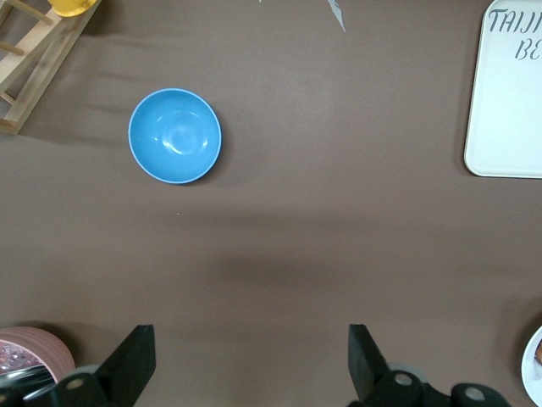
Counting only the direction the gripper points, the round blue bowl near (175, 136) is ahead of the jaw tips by 36 centimeters.
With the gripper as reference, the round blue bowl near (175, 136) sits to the left.
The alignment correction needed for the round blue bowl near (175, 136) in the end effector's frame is 14 centimeters to the left and 14 centimeters up.
